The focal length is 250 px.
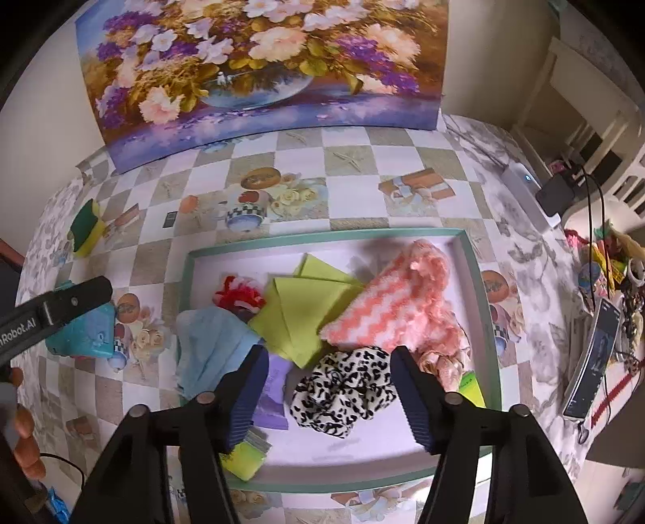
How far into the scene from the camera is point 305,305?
20.4 centimetres

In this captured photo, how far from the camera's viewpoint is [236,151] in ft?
1.025

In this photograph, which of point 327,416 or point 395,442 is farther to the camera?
point 395,442

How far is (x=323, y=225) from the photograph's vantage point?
265 mm

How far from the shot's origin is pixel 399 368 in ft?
0.323

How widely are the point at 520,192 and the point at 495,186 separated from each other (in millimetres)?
44

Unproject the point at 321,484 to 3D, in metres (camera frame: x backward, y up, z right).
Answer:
(-0.166, -0.177, -0.004)

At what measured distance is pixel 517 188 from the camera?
0.889ft

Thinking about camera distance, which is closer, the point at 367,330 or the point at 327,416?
the point at 327,416

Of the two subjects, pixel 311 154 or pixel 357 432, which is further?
pixel 311 154

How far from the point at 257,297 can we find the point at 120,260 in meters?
0.242

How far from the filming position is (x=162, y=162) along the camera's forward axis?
0.321 metres

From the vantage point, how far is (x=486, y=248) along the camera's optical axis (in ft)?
0.832

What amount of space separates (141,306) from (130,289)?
36 millimetres

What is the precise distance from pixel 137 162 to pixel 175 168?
0.116 m

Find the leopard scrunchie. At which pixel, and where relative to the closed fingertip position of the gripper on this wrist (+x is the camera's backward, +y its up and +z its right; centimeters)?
(343, 389), offset (-4.2, -4.1, 1.1)

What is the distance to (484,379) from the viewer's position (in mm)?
197

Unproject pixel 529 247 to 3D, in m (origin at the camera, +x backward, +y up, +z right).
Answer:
(-0.254, 0.051, 0.280)
